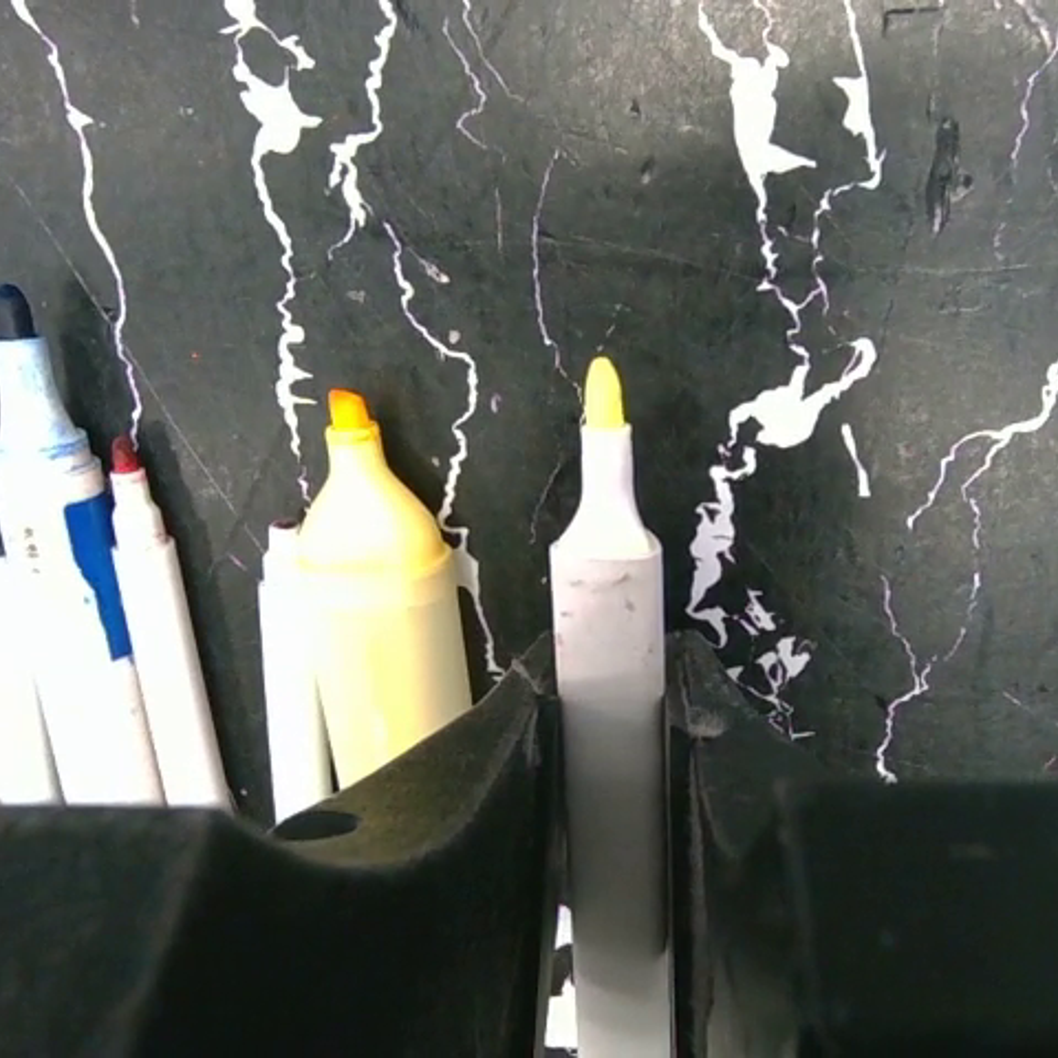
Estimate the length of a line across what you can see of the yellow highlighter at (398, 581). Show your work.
Physical size ≈ 2.2 cm
Edge pixels: (307, 593), (454, 575)
Apparent size = √((454 - 307)² + (593 - 575)²) = 148 px
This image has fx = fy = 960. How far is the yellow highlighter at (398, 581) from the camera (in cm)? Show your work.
Distance from the camera = focal length · physical size / apparent size = 960 · 2.2 / 148 = 14.3 cm
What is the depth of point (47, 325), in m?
0.143
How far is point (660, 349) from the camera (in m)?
0.135
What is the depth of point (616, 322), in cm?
13.5
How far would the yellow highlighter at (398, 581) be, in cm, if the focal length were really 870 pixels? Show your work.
Distance from the camera = focal length · physical size / apparent size = 870 · 2.2 / 148 = 12.9 cm
